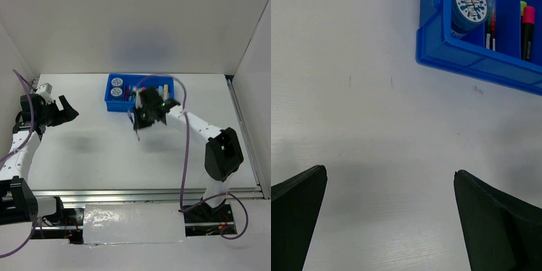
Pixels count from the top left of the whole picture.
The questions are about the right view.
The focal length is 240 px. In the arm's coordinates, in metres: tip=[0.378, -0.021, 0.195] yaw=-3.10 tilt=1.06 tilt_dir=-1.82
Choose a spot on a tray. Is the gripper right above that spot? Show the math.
Tray: pixel (488, 60)
Spot straight below the gripper: (333, 171)
Error right in the image ~ 0.213 m
Error up in the image ~ 0.169 m
Image right, in the arm's axes = (cos(yaw), sin(yaw)) = (cos(-3.10), sin(-3.10)) = (-0.999, -0.042)
Image up, in the arm's axes = (-sin(yaw), cos(yaw)) = (0.042, -0.999)
Move = error right * image right + error up * image up = 0.213 * (-0.999, -0.042) + 0.169 * (0.042, -0.999) = (-0.206, -0.178) m
Target = tip + move = (0.378, -0.021) + (-0.206, -0.178) = (0.172, -0.199) m
Length of the move = sqrt((-0.206)**2 + (-0.178)**2) = 0.272 m
Lined up (within 0.02 m)? 0.272 >= 0.02, so no
